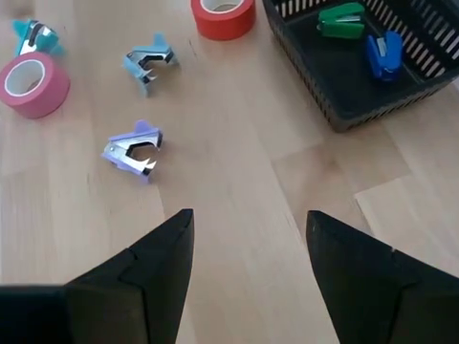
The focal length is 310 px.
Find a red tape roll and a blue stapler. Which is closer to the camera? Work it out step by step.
Red tape roll: at (224, 17), depth ≈ 28.6 cm
Blue stapler: at (383, 47), depth ≈ 25.6 cm
Depths: 25.6 < 28.6
Closer to the camera: blue stapler
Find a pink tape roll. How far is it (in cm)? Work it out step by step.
Position in the image: (32, 81)
Opposite edges: (9, 63), (57, 108)
Size in pixels = √((57 - 9)² + (108 - 63)²) = 66 px
Real size ≈ 6.4 cm
Distance = focal length × real size / size in pixels = 310 × 6.4 / 66 = 30.1 cm
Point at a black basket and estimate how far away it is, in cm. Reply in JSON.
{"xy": [449, 47], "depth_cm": 22.3}
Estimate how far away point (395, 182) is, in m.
0.229
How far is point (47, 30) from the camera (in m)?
0.319
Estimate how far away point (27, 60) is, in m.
0.300
